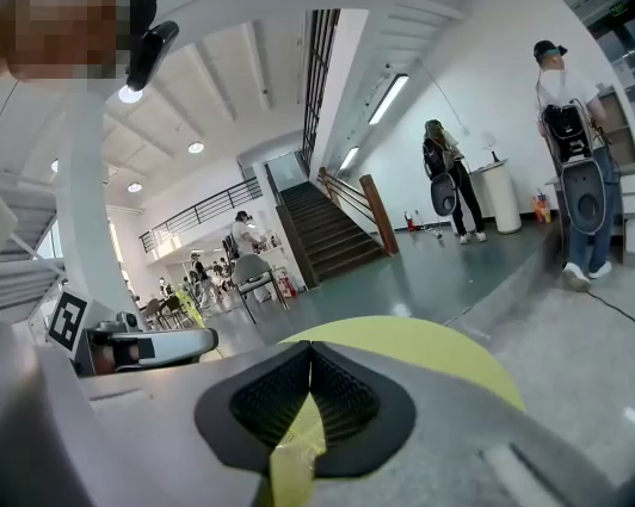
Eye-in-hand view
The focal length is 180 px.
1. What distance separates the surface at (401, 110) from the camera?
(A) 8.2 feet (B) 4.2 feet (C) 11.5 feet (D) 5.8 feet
A
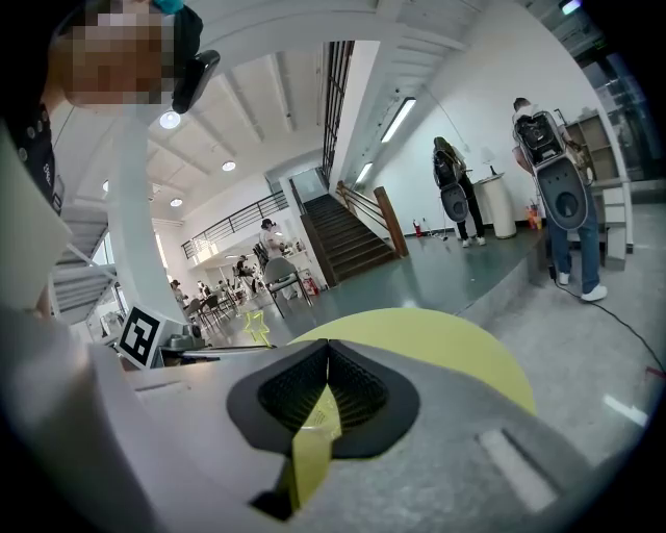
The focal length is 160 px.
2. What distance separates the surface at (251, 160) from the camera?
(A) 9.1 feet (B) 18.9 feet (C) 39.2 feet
B
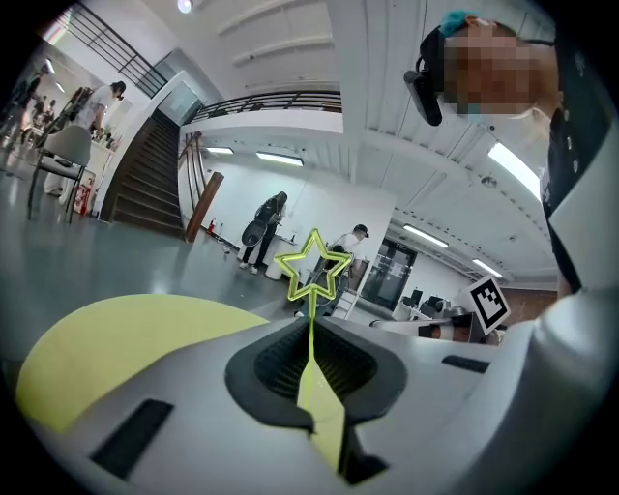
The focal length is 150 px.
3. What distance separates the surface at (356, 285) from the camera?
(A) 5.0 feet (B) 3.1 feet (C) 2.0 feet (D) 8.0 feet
D
